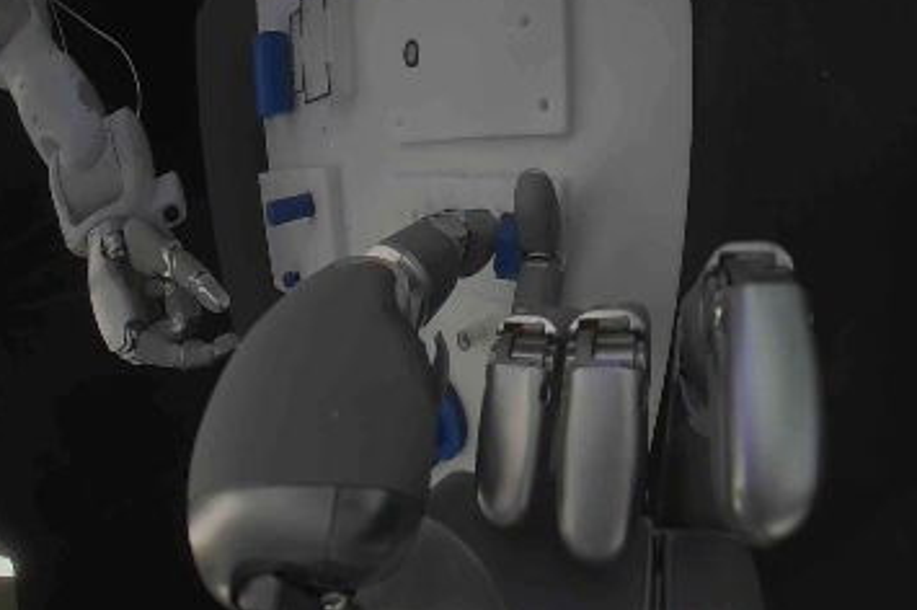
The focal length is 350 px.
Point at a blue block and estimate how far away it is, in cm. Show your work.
Position in the image: (269, 50)
Opposite edges: (273, 32), (273, 115)
Span in the image = 115 - 32 = 83 px
Physical span ≈ 5.8 cm
Depth = focal length · physical span / span in the image = 350 · 5.8 / 83 = 24.5 cm
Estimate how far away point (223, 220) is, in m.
0.50
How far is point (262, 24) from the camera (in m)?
0.29
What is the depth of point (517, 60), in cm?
14.2
